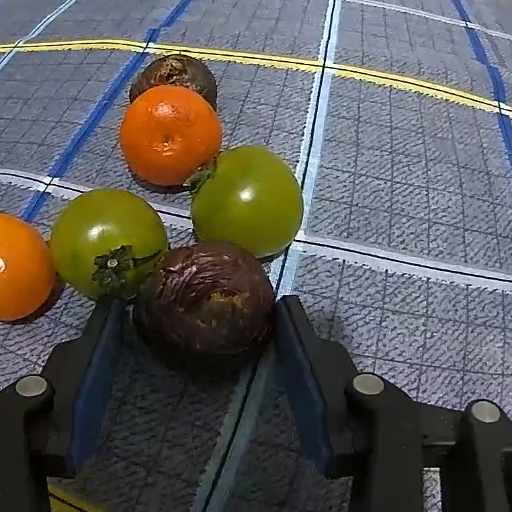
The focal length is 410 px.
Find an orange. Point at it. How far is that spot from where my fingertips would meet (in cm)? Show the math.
Where the fingertips would meet: at (199, 313), depth ≈ 12.9 cm
Orange: at (171, 130), depth ≈ 14.3 cm
Ahead = object depth - fingertip depth = 14.3 - 12.9 = 1.4 cm
Right of the fingertips ≈ -1.0 cm
Down from the fingertips ≈ -6.1 cm
Straight-line distance = sqrt(ahead^2 + right^2 + down^2) = sqrt(1.4^2 + (-1.0)^2 + (-6.1)^2) = 6.3 cm
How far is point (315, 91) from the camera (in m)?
0.193
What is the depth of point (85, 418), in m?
0.071
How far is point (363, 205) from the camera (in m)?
0.149
